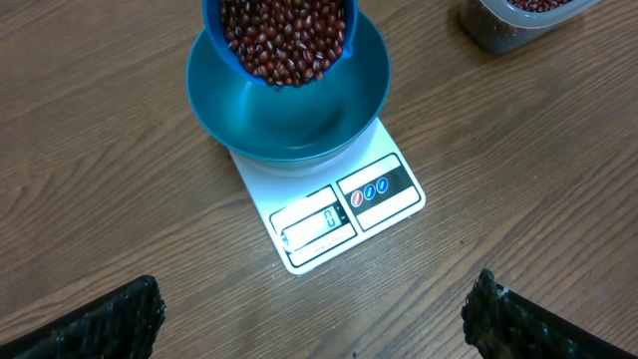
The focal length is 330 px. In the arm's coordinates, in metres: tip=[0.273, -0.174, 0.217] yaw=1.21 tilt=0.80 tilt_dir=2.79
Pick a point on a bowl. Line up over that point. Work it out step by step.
Bowl: pixel (298, 126)
Spot straight below the gripper: (319, 294)
Offset right in the image ≈ -0.022 m
Offset up in the image ≈ 0.164 m
Image right, in the arm's axes = (cos(yaw), sin(yaw)) = (cos(1.21), sin(1.21)) = (0.353, 0.936)
Image up, in the arm's axes = (-sin(yaw), cos(yaw)) = (-0.936, 0.353)
Move = offset right × image right + offset up × image up = -0.022 × (0.353, 0.936) + 0.164 × (-0.936, 0.353) = (-0.161, 0.037) m
Target = tip + move = (0.273, -0.174) + (-0.161, 0.037) = (0.112, -0.137) m
Distance to move = √((-0.161)² + 0.037²) = 0.165 m
Lined up to begin with (within 0.02 m)? 0.165 ≥ 0.02, so no
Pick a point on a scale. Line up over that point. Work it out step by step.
Scale: pixel (374, 199)
Spot straight below the gripper: (319, 294)
Offset right in the image ≈ 0.054 m
Offset up in the image ≈ 0.089 m
Image right, in the arm's axes = (cos(yaw), sin(yaw)) = (cos(1.21), sin(1.21)) = (0.353, 0.936)
Image up, in the arm's axes = (-sin(yaw), cos(yaw)) = (-0.936, 0.353)
Move = offset right × image right + offset up × image up = 0.054 × (0.353, 0.936) + 0.089 × (-0.936, 0.353) = (-0.064, 0.082) m
Target = tip + move = (0.273, -0.174) + (-0.064, 0.082) = (0.209, -0.092) m
Distance to move = √((-0.064)² + 0.082²) = 0.104 m
Lined up to begin with (within 0.02 m)? 0.104 ≥ 0.02, so no
